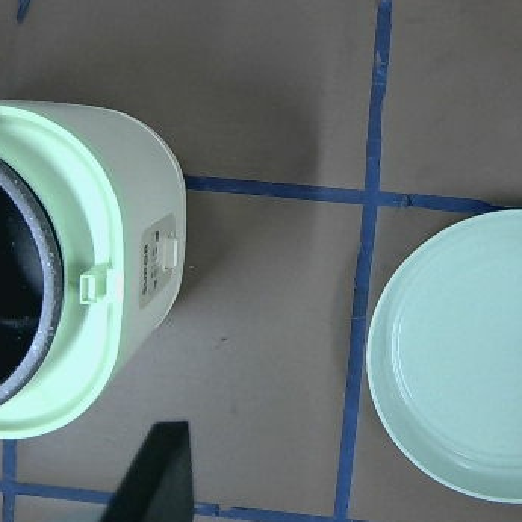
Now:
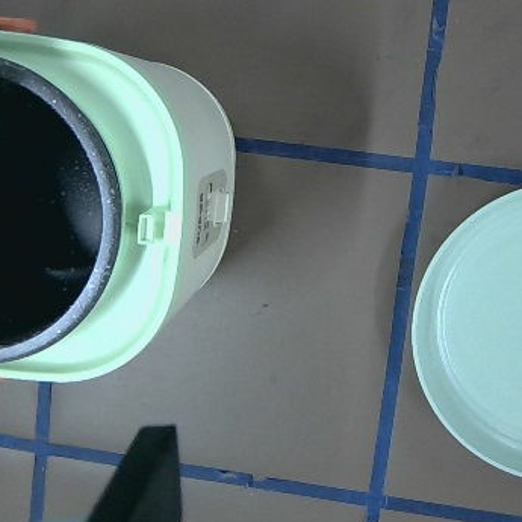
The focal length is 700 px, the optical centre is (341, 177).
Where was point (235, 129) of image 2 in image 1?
[185, 169]
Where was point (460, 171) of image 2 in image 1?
[409, 202]
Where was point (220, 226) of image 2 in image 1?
[169, 270]
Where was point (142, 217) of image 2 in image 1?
[84, 277]
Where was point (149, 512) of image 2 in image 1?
on the gripper
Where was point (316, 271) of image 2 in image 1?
[273, 304]
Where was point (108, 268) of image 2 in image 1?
[51, 329]
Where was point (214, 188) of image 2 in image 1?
[161, 235]
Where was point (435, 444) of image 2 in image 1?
[395, 467]
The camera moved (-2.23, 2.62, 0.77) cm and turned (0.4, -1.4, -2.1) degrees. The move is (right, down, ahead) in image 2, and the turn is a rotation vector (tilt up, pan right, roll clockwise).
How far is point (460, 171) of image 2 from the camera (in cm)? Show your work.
Same point in image 1: (409, 202)
Lens distortion: small
With the camera's turn undone = (409, 202) rotated by (-0.4, 1.4, 2.1) degrees = (425, 210)
Shift in y = 210 - 171 = 39 px
Pixels from centre = 210 - 177 = 33 px
Depth = (focal length × move down - pixels from centre × move ahead) / shift = (700 × 2.62 - 33 × 0.77) / 39 = (1834 - 25.41) / 39 = 1808.59 / 39 = 46.4 cm
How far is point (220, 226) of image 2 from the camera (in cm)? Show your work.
Same point in image 1: (169, 270)
Lens distortion: small
With the camera's turn undone = (169, 270) rotated by (-0.4, 1.4, 2.1) degrees = (184, 268)
Shift in y = 268 - 226 = 42 px
Pixels from centre = 268 - 177 = 91 px
Depth = (focal length × move down - pixels from centre × move ahead) / shift = (700 × 2.62 - 91 × 0.77) / 42 = (1834 - 70.07) / 42 = 1763.93 / 42 = 42.0 cm
